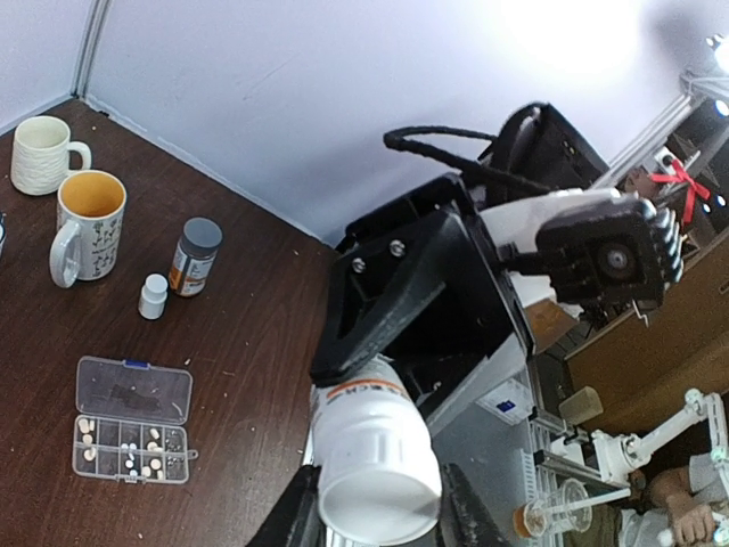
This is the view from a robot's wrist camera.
**Assess if the pills near (129, 456) is at a larger distance from the camera than pixel (705, 196). True or false?**
False

**Is pixel (530, 100) nearer to the point the photo was taken from than pixel (526, 236)? True or false?**
False

**Any idea how far pixel (530, 100) is from pixel (214, 263) (millimetres)? A rough figure will do. Answer in a sentence.**
Pixel (530, 100) and pixel (214, 263) are 604 mm apart.

**I'd like the distance from the camera to pixel (422, 41). Answer in millimetres. A rough figure will do. Answer in a sentence.**
Pixel (422, 41) has a depth from the camera of 552 mm.

**Between pixel (611, 104) and pixel (160, 465), which is further from where the shot was taken? Answer in a sentence.**
Of pixel (160, 465) and pixel (611, 104), the one sitting further away is pixel (611, 104).

**Range to pixel (214, 263) (millimetres)? A rough figure will do. Answer in a sentence.**
The camera is separated from pixel (214, 263) by 562 mm.

**Between pixel (160, 465) and the pills near (129, 456), how far is it (millimetres)? A rough figure will do. Answer in a sentence.**
The segment joining the pills near (129, 456) and pixel (160, 465) has a length of 35 mm.

**How far off is pixel (611, 104) from pixel (705, 196) (millimetres)? A rough figure will do. Answer in a sentence.**
The Euclidean distance from pixel (705, 196) to pixel (611, 104) measures 257 mm.

